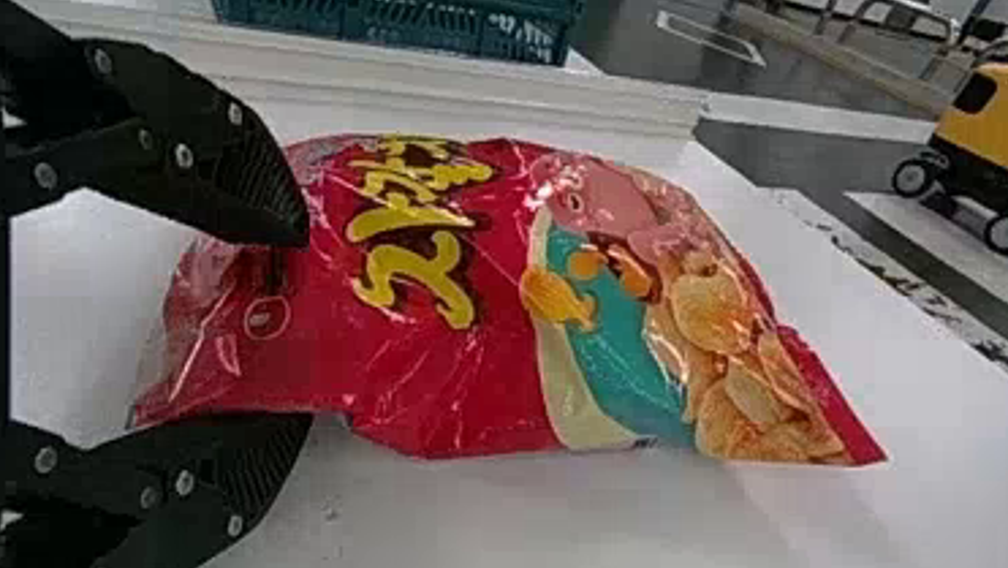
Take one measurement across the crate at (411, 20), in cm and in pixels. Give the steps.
Real span: about 25.5 cm
Edges: (273, 28), (571, 28)
Span in pixels = 571 - 273 = 298 px
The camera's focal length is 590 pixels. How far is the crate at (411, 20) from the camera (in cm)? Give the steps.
Depth = focal length * real span / span in pixels = 590 * 25.5 / 298 = 50.5 cm
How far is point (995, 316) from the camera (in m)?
2.229
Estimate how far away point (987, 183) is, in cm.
287.6
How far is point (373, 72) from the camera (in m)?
0.420
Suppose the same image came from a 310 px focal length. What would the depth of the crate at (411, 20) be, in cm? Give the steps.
Depth = focal length * real span / span in pixels = 310 * 25.5 / 298 = 26.5 cm
